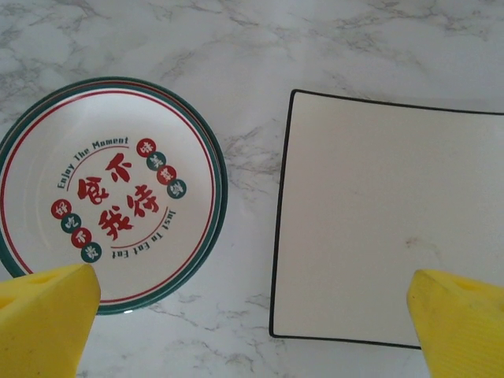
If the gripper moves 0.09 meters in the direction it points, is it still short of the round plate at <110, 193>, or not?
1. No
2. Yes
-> 2.
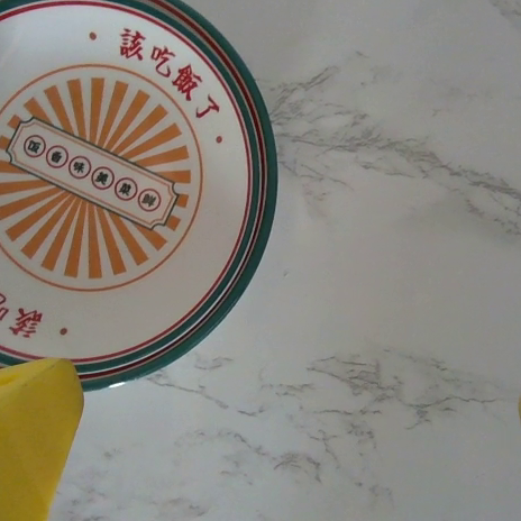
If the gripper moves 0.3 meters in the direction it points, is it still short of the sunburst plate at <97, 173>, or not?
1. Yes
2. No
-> 2.
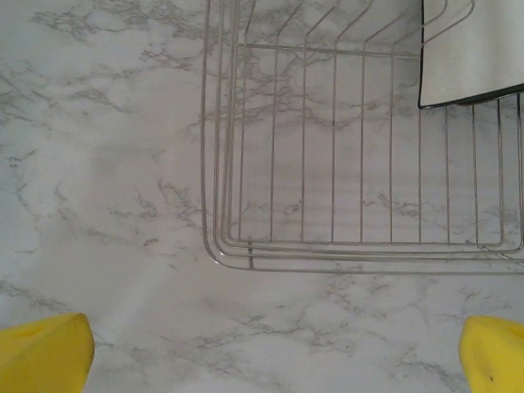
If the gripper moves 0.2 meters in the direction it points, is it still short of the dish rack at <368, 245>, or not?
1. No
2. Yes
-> 2.
